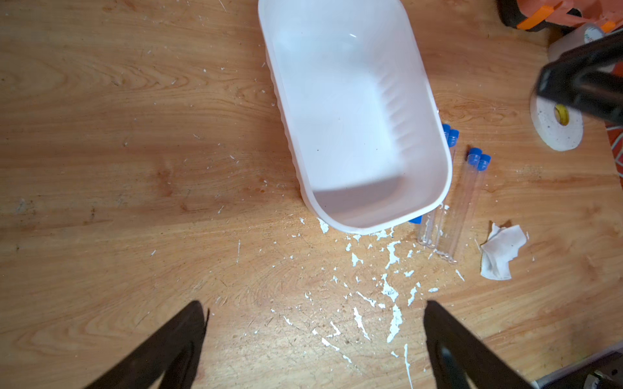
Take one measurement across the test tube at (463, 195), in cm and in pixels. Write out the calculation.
Real span ~ 15.7 cm
Edges: (444, 257), (478, 148)
Span in the image = sqrt((478 - 444)**2 + (257 - 148)**2) = 114 px
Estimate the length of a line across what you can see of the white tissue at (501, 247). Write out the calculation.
Real span ~ 8.1 cm
Edges: (489, 278), (510, 227)
Span in the image = sqrt((510 - 489)**2 + (278 - 227)**2) = 55 px
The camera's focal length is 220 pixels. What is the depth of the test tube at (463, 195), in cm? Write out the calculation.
Distance from the camera = focal length * real span / span in the image = 220 * 15.7 / 114 = 30.3 cm
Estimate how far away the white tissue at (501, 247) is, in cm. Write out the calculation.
Distance from the camera = focal length * real span / span in the image = 220 * 8.1 / 55 = 32.4 cm
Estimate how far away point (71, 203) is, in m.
0.190
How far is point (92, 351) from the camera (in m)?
0.180
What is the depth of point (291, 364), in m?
0.220
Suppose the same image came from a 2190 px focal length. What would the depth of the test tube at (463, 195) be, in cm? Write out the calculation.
Distance from the camera = focal length * real span / span in the image = 2190 * 15.7 / 114 = 301.6 cm
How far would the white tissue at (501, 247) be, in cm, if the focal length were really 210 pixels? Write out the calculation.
Distance from the camera = focal length * real span / span in the image = 210 * 8.1 / 55 = 30.9 cm
